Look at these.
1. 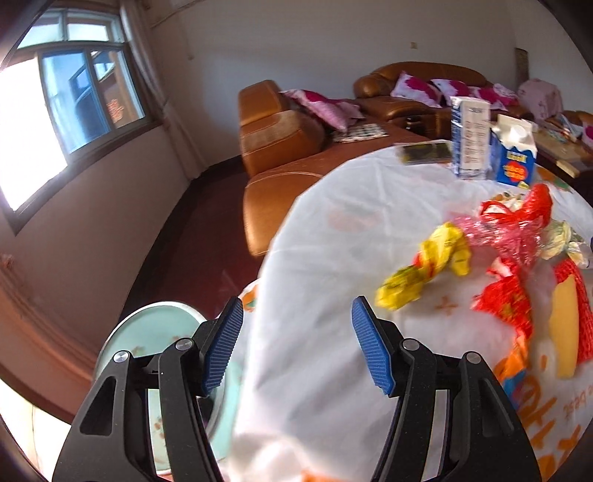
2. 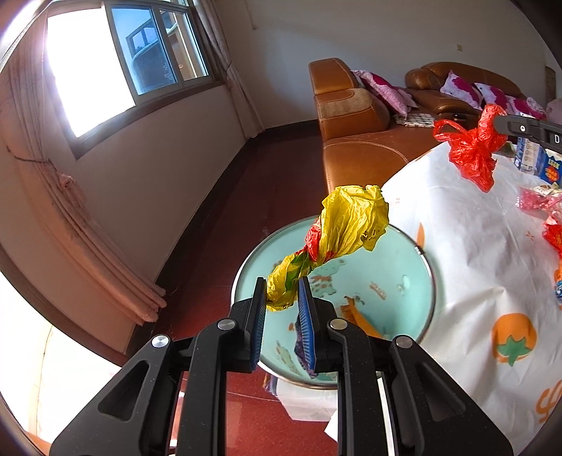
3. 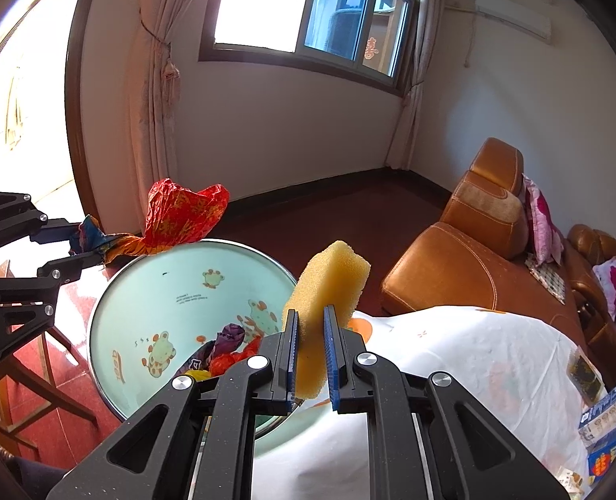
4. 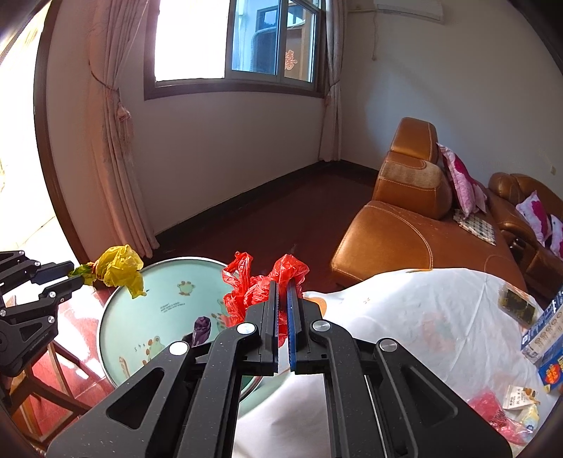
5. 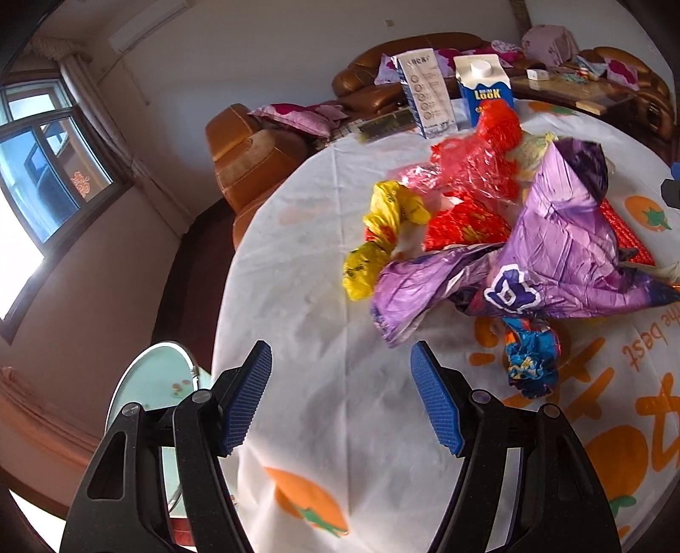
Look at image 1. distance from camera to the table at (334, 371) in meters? Depth: 0.14 meters.
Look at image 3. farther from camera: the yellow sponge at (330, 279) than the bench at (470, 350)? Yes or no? no
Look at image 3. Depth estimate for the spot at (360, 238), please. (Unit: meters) It's roughly 1.48 meters from the lens.
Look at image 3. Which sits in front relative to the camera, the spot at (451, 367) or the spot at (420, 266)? The spot at (451, 367).
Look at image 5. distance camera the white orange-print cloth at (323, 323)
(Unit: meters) It's about 0.17 meters away.
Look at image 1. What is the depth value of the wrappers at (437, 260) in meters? That's 0.17 meters.
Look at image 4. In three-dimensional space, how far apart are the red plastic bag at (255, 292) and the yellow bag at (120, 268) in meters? They're about 0.12 meters apart.
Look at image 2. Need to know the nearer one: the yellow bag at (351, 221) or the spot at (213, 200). That would be the yellow bag at (351, 221).
